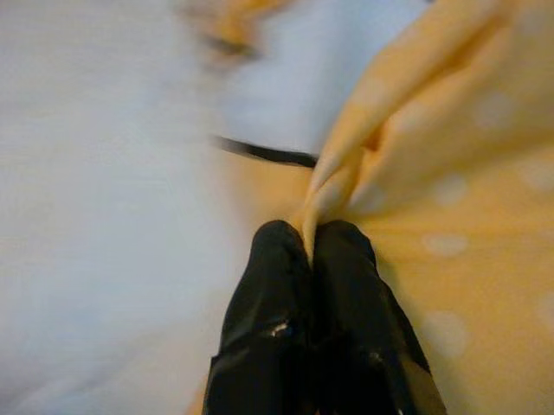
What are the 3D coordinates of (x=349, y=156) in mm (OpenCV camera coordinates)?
(20, -13, 98)

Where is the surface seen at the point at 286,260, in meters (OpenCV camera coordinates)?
(0.002, 0.012, 0.073)

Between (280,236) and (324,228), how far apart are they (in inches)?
0.53

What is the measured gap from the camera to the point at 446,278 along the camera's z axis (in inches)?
3.64

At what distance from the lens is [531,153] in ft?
0.330

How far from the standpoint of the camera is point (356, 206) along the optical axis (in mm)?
100

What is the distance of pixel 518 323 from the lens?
0.271 ft

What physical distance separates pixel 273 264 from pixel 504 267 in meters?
0.064

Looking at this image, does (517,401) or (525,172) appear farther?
(525,172)

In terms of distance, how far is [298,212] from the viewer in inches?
3.82

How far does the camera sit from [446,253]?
9.7 cm

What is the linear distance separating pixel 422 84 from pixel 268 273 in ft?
0.223

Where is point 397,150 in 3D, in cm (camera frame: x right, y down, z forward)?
(3.3, -1.5, 9.6)

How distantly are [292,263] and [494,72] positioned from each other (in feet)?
0.248

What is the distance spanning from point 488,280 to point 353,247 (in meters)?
0.041

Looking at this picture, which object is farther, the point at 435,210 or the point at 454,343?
the point at 435,210

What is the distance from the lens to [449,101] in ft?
0.311

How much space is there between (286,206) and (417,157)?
40mm

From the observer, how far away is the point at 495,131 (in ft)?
0.318

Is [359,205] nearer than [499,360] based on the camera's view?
No

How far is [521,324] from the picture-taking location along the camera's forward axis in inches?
3.24
